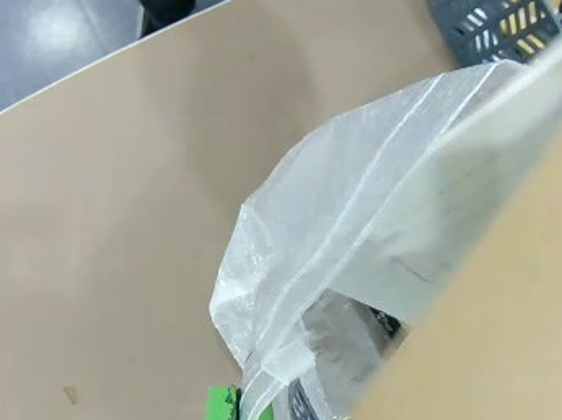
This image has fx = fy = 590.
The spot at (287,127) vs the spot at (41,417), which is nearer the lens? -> The spot at (41,417)
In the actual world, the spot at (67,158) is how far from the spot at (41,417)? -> ~17.8 centimetres
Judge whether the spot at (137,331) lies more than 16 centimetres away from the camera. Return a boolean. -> True
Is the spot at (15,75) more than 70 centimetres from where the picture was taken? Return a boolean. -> True
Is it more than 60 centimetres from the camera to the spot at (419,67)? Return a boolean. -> False
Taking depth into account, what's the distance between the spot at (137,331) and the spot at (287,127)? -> ~17.6 centimetres
